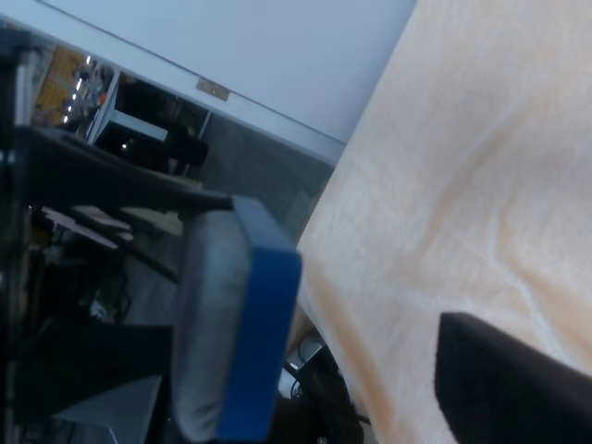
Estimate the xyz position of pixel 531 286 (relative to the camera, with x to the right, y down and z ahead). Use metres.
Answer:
(0.182, 0.041, 0.452)

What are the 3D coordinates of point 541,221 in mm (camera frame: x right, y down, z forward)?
(195, -10, 464)

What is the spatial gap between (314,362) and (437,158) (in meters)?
0.284

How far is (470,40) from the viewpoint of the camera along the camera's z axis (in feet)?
2.063

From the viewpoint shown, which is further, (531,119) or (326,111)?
(326,111)

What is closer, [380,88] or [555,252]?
[555,252]

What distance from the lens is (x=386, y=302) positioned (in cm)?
61.2

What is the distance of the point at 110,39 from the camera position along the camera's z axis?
86.7 centimetres

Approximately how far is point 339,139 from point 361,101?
0.281 feet

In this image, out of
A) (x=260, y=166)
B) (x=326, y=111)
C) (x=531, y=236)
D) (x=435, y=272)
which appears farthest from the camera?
(x=260, y=166)

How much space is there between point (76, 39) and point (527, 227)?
28.11 inches

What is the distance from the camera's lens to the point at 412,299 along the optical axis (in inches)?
22.67

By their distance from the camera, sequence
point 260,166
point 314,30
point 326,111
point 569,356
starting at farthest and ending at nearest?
point 260,166, point 326,111, point 314,30, point 569,356

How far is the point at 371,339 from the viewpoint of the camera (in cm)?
61.4

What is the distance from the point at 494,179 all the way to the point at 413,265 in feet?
0.397

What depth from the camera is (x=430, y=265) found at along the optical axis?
568 mm

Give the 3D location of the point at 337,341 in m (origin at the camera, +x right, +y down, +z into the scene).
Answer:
(0.042, 0.127, 0.667)

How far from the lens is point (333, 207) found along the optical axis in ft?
2.564

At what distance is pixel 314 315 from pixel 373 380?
0.524 feet

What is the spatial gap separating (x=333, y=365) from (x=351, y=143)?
1.016 ft

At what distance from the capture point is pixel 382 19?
0.849 meters

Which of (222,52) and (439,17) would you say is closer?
(439,17)

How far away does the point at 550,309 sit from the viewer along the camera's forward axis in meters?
0.430
